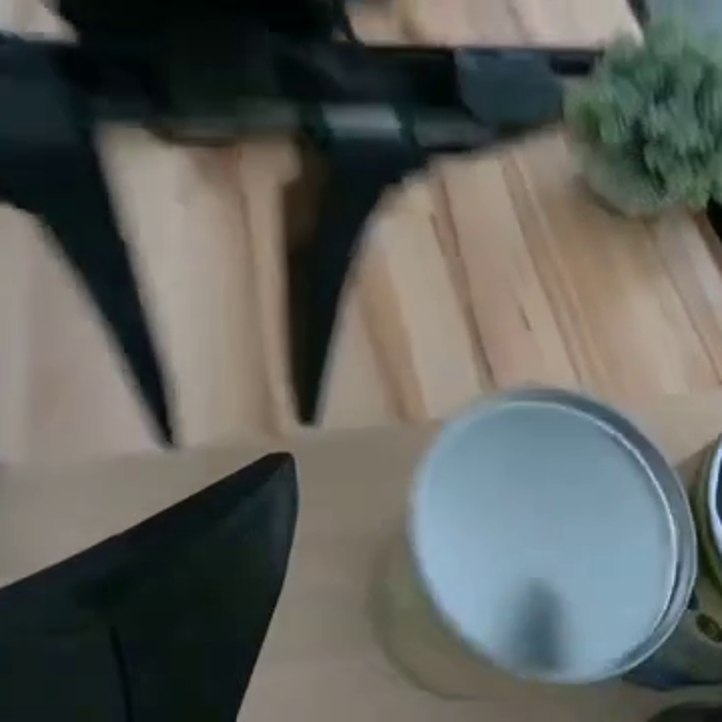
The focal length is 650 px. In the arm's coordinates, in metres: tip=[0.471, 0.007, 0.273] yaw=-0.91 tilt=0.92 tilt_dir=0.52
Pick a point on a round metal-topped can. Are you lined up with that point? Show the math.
Round metal-topped can: pixel (546, 546)
Going straight down, the gripper lands at: (414, 624)
Error right in the picture: about 0.018 m
Error up in the picture: about 0.001 m
Picture right, in the arm's axes = (cos(yaw), sin(yaw)) = (cos(-0.91), sin(-0.91)) = (0.614, -0.790)
Picture up, in the arm's axes = (-sin(yaw), cos(yaw)) = (0.790, 0.614)
Move = error right * picture right + error up * picture up = 0.018 * (0.614, -0.790) + 0.001 * (0.790, 0.614) = (0.012, -0.014) m
Goal = tip + move = (0.471, 0.007) + (0.012, -0.014) = (0.483, -0.007) m
Length of the move = sqrt(0.012^2 + (-0.014)^2) = 0.018 m
Lined up (within 0.02 m)? 0.018 < 0.02, so yes
